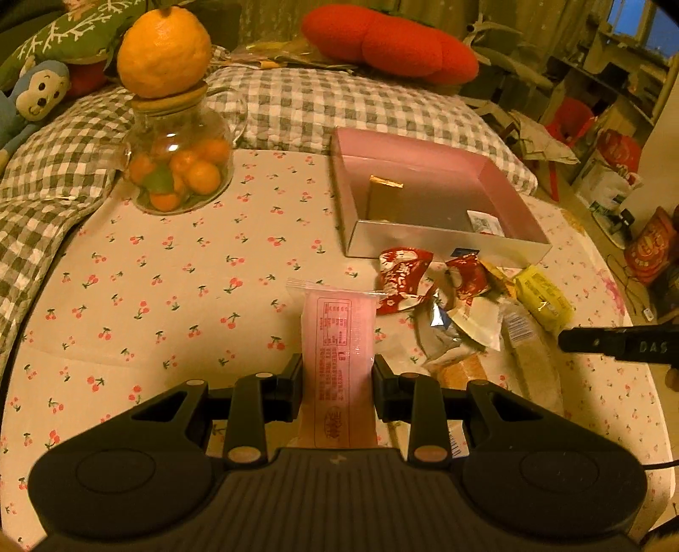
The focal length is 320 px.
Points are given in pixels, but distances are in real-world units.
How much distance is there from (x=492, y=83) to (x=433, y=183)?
1.82m

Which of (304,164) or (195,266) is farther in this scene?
(304,164)

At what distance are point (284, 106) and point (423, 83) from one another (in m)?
0.33

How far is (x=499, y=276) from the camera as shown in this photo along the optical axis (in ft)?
0.87

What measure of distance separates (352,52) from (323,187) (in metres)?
0.30

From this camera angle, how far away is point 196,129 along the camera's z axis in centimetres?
28.1

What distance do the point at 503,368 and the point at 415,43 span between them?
510 mm

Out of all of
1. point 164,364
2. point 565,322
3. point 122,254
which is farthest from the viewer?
point 565,322

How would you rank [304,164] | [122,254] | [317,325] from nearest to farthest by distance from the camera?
1. [317,325]
2. [122,254]
3. [304,164]

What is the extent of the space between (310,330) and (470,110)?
0.58 metres

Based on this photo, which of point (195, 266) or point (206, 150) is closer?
point (195, 266)

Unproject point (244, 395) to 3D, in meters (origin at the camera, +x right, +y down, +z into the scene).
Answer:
(-0.027, 0.031, 0.086)

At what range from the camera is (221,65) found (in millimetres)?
476

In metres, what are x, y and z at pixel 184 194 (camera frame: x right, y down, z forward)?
(-0.164, -0.101, 0.303)

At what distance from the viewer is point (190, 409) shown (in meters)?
0.07

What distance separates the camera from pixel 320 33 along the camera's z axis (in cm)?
43.0

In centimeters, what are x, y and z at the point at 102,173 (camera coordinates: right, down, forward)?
(-27.7, -13.6, 27.8)

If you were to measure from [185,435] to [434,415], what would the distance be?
0.06 metres

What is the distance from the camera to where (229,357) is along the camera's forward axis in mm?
229

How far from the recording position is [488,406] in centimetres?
7.6

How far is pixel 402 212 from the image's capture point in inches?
14.29

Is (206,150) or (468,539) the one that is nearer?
(468,539)

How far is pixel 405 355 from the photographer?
25.3 cm
